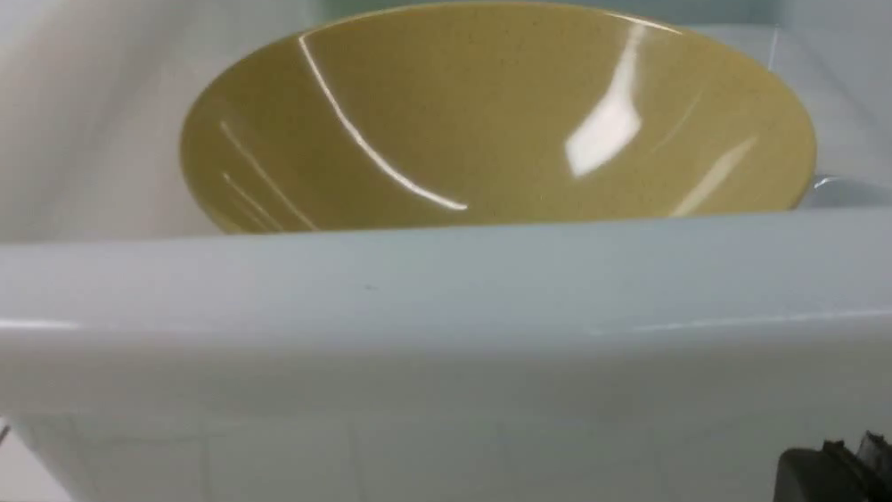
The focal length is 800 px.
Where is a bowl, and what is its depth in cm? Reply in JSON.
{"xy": [454, 112], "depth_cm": 37.7}
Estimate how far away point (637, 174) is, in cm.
35.6
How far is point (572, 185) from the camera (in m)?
0.37
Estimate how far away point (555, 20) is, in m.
0.39
